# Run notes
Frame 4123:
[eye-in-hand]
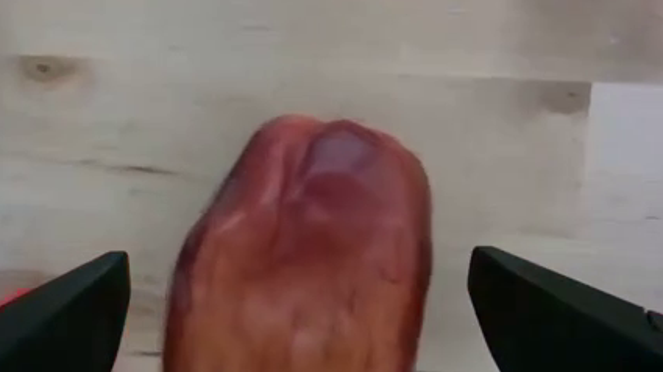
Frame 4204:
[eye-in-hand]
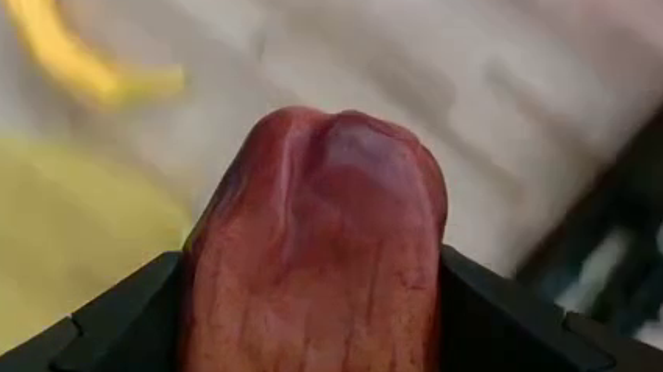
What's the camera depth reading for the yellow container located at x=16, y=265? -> 30 centimetres.
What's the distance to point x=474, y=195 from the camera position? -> 32 centimetres.
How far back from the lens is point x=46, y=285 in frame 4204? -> 30 centimetres.
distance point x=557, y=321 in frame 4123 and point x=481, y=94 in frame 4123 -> 8 centimetres.
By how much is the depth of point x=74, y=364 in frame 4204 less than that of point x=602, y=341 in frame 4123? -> 2 centimetres.
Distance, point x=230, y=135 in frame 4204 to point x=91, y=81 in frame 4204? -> 8 centimetres.
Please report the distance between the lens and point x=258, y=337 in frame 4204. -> 8 centimetres.
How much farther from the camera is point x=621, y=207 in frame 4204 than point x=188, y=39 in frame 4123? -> 16 centimetres.
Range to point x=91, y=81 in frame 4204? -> 26 centimetres.
